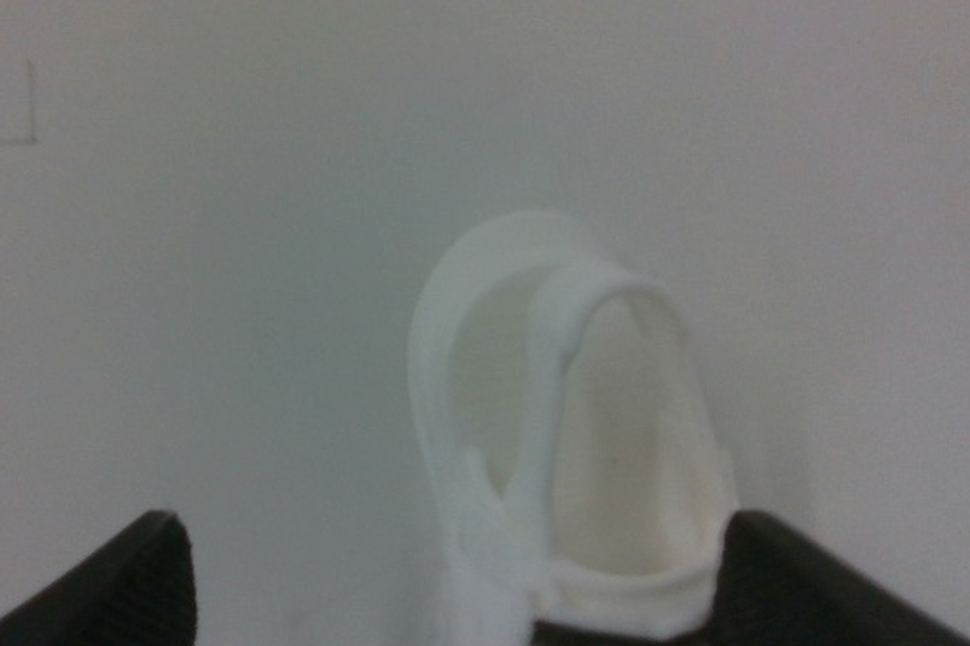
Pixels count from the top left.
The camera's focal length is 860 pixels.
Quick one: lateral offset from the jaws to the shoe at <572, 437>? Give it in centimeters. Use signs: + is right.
2.7
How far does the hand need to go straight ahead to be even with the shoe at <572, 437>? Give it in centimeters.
6.4
